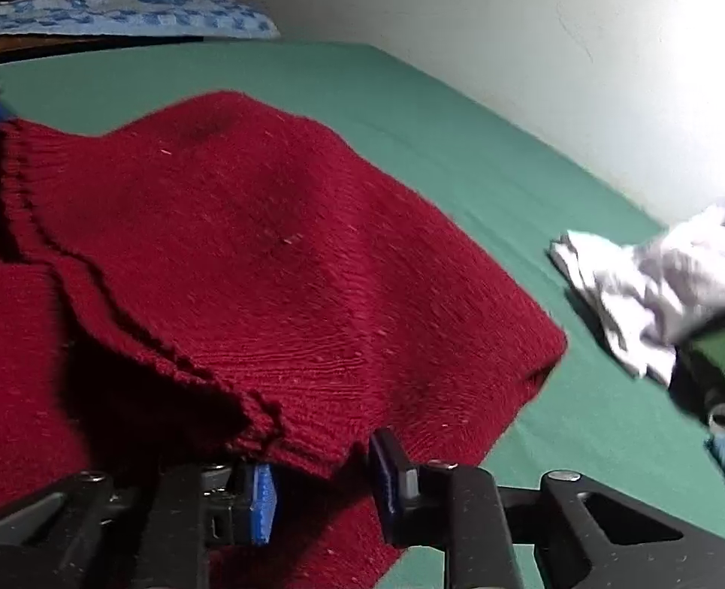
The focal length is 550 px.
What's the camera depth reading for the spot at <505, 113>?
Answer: 25.7 inches.
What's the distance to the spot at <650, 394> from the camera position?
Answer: 12.1 inches.
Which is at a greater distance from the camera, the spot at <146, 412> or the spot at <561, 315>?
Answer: The spot at <561, 315>.
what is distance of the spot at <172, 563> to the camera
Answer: 2.4 inches.
